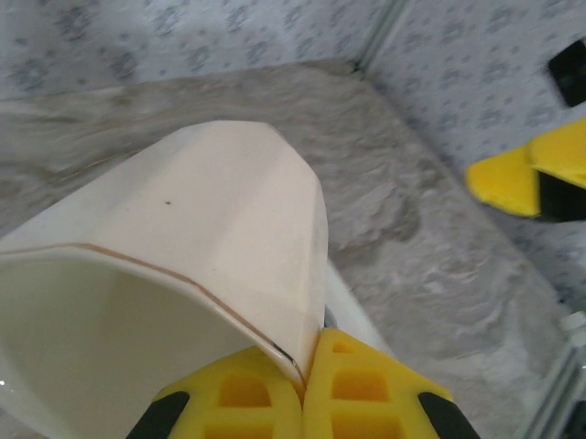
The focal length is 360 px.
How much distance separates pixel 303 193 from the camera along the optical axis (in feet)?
0.358

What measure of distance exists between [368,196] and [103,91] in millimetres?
433

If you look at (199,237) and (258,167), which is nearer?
(199,237)

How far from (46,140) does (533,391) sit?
0.739m

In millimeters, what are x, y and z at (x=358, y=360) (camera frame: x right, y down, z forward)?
(13, 29, 74)

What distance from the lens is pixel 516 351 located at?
53.7cm

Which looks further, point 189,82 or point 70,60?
point 189,82

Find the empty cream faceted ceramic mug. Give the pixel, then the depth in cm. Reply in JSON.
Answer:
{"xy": [211, 229], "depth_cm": 7.3}

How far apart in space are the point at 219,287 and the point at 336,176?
21.46 inches

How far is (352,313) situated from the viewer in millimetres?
463

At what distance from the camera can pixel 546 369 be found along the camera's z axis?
541mm

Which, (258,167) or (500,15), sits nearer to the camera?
(258,167)

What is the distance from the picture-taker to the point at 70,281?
98 millimetres

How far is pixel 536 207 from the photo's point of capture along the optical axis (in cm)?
27.5

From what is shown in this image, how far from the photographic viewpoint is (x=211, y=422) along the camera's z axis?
2.24 inches

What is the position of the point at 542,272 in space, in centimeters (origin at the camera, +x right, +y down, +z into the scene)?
(49.9, 10.6, 72.4)

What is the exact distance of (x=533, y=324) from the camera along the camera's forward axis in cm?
58.2

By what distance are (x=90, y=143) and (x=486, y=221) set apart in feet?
2.218
